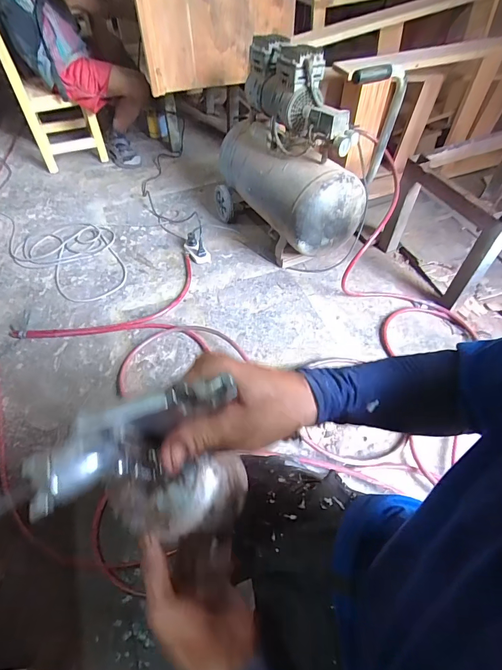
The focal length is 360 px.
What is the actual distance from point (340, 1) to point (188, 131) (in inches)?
35.50

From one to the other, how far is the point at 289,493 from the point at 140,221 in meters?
1.33

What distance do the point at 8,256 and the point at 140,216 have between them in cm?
53.2

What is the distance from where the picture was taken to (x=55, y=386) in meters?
0.99

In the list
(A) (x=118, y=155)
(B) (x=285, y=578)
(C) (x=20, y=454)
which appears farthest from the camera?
(A) (x=118, y=155)

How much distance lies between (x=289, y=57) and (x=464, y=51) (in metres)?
0.76

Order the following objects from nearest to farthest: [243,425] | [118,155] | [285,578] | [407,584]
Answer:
[243,425] < [407,584] < [285,578] < [118,155]

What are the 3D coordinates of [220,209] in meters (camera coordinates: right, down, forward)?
(-0.126, -0.520, 1.480)

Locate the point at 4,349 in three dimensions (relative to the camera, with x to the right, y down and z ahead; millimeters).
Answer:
(-747, 43, 1079)

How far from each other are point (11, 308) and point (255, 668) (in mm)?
1262

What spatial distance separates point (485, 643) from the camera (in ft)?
0.71

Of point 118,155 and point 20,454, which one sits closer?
point 20,454

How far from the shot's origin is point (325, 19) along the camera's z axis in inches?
61.87

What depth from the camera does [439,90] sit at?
163.3 centimetres

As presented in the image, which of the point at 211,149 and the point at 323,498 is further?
the point at 211,149

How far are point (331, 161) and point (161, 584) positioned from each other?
1153mm

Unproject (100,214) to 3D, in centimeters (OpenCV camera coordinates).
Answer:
(-65.1, -52.1, 154.4)

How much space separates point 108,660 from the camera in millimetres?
632

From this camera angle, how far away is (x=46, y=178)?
1.77 meters

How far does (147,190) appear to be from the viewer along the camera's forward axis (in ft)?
5.47

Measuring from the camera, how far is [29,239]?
143.7 cm

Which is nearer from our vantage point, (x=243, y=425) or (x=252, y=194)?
(x=243, y=425)

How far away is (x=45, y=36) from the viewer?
141.3 cm
